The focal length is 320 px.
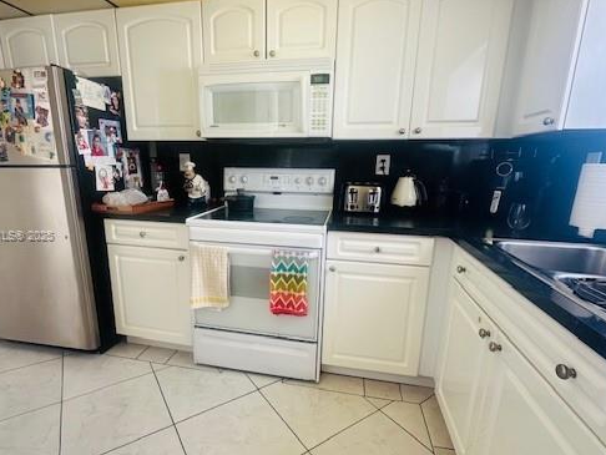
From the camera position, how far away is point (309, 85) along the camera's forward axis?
1603mm

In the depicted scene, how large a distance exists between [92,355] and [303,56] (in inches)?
84.8

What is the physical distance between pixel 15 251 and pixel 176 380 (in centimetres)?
120

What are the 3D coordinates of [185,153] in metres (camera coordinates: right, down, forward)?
(-0.83, -0.51, 2.19)

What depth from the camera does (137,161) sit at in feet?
6.97

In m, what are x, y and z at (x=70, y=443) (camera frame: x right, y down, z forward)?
(-1.01, 0.94, 1.29)

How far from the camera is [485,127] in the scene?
1.69m

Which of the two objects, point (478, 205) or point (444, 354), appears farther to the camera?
point (478, 205)

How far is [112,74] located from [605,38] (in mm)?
2319

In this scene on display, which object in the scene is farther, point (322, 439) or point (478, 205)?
point (478, 205)

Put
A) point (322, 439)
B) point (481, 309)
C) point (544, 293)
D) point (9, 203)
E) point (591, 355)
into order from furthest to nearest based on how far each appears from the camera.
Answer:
point (9, 203) → point (322, 439) → point (481, 309) → point (544, 293) → point (591, 355)

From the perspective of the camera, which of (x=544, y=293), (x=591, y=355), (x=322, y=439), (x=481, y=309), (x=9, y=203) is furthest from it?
(x=9, y=203)

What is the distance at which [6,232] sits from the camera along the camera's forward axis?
5.59ft

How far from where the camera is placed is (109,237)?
182 cm

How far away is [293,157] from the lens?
6.73 ft

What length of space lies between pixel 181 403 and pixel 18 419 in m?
0.74

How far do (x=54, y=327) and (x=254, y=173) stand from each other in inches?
61.0

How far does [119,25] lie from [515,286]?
7.68ft

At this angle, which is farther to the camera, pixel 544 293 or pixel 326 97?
pixel 326 97

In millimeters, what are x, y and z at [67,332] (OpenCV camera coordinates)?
(-1418, 631, 1803)

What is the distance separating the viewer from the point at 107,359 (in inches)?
73.2

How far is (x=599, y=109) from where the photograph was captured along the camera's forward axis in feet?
4.01

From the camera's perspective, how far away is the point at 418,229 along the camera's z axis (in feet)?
5.05
